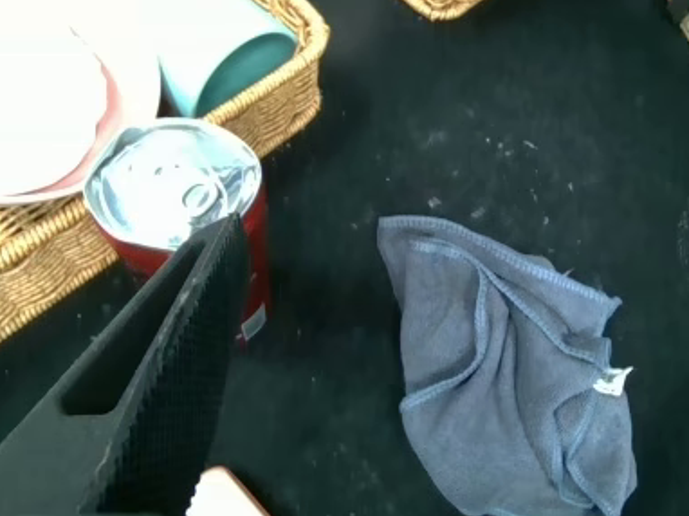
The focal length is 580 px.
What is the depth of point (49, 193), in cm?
25.8
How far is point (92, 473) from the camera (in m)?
0.06
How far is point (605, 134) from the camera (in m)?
0.43
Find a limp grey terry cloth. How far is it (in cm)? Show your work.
Pixel: (518, 419)
Opposite edges: (406, 392), (621, 371)
Span in pixels = √((621 − 406)² + (392 − 371)²) = 216 px
True span ≈ 11.9 cm
Depth = focal length × true span / span in pixels = 580 × 11.9 / 216 = 32.0 cm
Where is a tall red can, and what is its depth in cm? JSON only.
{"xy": [177, 174], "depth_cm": 20.1}
